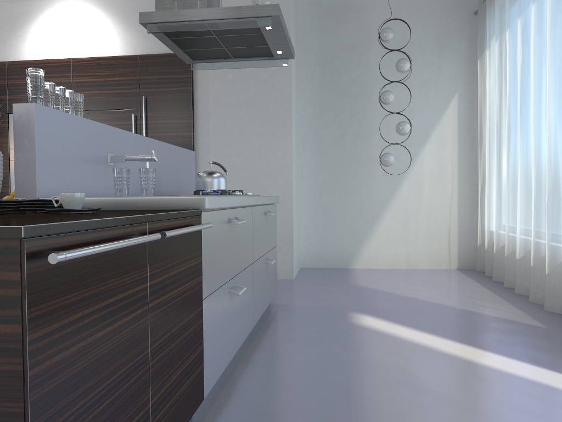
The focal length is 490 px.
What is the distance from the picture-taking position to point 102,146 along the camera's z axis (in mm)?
2582

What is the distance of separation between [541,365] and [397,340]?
2.63 ft

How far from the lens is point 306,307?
3952 millimetres

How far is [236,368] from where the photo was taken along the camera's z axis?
256cm

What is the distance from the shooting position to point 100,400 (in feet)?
3.68

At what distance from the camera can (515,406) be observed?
2073 mm

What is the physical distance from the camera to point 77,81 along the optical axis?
217 inches

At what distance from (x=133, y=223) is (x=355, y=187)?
4937 mm

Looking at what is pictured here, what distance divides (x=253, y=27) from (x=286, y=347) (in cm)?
199

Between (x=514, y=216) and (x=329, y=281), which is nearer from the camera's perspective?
(x=514, y=216)

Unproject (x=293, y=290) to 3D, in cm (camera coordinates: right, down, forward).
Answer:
(12, 77, 467)

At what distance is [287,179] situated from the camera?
5305mm

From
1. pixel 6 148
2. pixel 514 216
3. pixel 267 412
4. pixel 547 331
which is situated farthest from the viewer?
pixel 6 148

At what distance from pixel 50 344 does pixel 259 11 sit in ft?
8.54

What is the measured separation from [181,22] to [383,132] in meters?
3.47

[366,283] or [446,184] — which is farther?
[446,184]

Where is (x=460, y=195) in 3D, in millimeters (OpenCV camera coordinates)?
(2177, -190, 5914)

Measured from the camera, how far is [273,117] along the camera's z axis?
5304 millimetres

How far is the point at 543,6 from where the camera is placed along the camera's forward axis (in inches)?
153

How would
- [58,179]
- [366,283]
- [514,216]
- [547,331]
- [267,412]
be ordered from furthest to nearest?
[366,283] > [514,216] > [547,331] > [58,179] > [267,412]

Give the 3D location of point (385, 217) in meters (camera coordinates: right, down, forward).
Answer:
(1.30, 0.09, 6.03)

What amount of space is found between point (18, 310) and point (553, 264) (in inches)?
148

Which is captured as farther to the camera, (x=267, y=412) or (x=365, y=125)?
(x=365, y=125)
